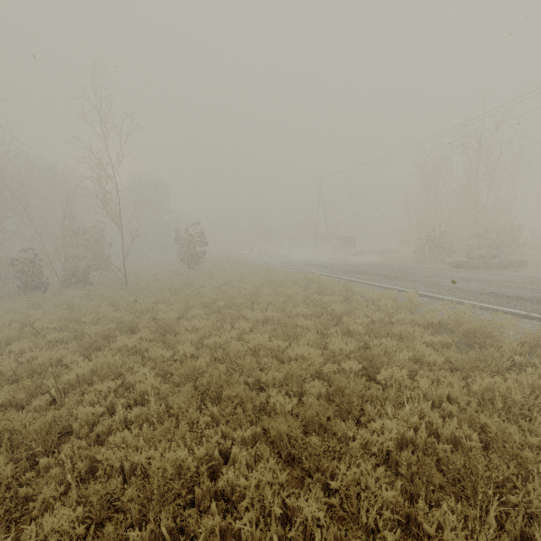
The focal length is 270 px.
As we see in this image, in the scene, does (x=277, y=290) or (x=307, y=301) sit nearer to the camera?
(x=307, y=301)

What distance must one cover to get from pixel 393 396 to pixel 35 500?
5.52m

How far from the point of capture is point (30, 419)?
4.43 m

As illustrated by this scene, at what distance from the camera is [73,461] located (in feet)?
12.2

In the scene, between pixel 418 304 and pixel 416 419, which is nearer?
pixel 416 419

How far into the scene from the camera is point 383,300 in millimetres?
9914

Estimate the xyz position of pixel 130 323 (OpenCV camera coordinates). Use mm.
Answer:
(-4885, 1845, 9445)

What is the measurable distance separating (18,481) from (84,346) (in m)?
4.83

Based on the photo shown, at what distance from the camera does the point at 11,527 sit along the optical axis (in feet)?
10.5

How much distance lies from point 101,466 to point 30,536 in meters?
0.82

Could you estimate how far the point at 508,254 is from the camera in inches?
870

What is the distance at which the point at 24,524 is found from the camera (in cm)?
324

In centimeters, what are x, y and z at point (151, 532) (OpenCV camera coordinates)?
(-138, 303, 313)

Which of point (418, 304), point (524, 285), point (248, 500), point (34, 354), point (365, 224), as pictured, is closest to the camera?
point (248, 500)

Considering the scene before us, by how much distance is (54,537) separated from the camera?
281 cm

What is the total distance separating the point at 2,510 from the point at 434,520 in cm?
485

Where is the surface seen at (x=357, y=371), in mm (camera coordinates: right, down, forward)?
(1938, 2238, 5992)

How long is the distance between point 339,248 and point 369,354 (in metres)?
28.1

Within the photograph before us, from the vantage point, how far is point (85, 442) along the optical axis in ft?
14.5

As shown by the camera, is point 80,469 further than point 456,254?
No

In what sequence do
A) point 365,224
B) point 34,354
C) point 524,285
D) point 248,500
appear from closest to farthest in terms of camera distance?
point 248,500, point 34,354, point 524,285, point 365,224
